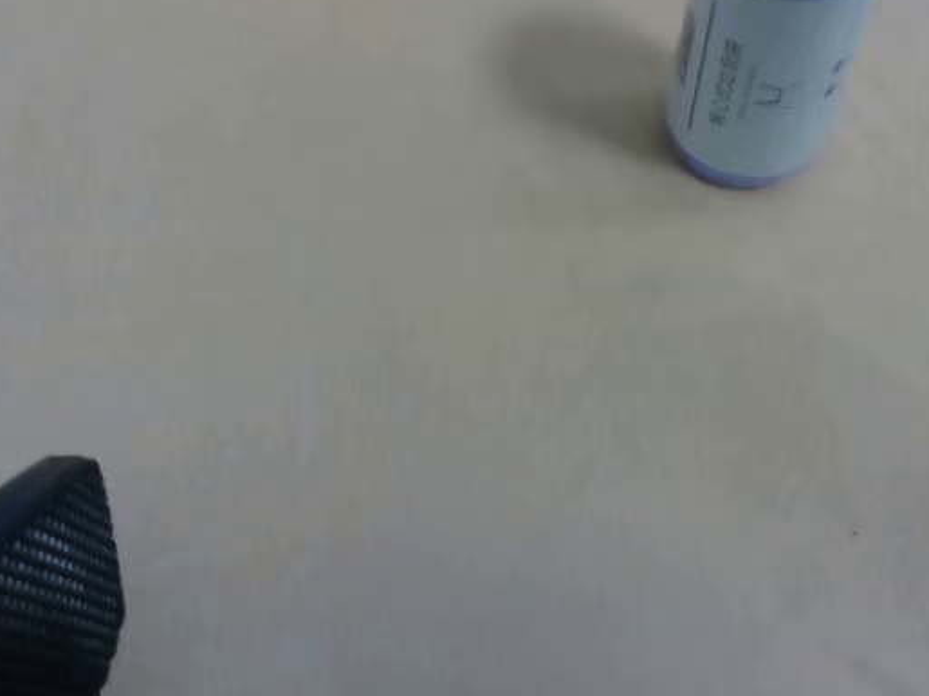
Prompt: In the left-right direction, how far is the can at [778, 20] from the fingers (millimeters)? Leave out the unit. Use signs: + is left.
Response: -90

